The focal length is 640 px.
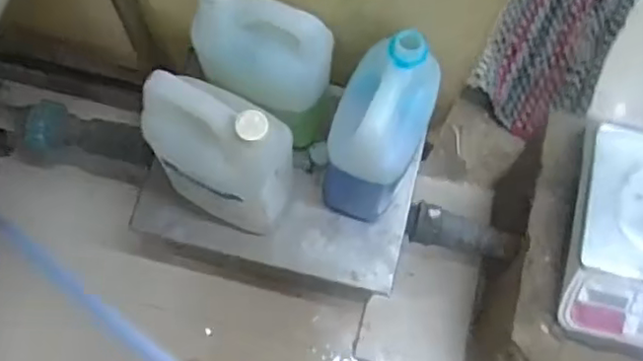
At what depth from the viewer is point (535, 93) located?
4.519 feet

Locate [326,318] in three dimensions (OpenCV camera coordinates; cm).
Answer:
(1.0, 26.1, 121.9)

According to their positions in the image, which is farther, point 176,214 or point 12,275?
point 12,275

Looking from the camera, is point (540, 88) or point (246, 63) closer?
point (246, 63)

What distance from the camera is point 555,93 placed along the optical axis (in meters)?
1.364

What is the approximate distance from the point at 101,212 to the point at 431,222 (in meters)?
0.646

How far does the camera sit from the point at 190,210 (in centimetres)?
103.7

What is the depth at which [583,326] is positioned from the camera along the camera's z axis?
0.965 metres

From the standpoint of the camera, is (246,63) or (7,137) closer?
(246,63)

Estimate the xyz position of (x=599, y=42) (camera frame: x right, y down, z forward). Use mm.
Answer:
(599, -297, 1388)

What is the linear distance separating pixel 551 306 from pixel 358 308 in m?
0.381

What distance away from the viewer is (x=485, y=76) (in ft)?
4.360

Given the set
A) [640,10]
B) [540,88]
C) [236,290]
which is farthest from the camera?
[640,10]

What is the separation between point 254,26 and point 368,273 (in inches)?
16.56

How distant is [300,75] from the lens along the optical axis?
2.923 ft

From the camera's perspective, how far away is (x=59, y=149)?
46.17 inches

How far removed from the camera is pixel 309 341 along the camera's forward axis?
3.969 feet

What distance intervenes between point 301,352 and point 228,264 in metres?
0.215

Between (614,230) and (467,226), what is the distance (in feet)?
0.814

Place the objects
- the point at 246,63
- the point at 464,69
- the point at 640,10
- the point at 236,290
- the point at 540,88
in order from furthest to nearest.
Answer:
the point at 640,10 > the point at 540,88 > the point at 236,290 > the point at 464,69 > the point at 246,63

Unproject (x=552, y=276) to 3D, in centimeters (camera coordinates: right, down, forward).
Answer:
(35.1, 14.6, 97.7)

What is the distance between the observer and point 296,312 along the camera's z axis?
3.995 feet

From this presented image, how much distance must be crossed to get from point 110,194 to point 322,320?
477 millimetres
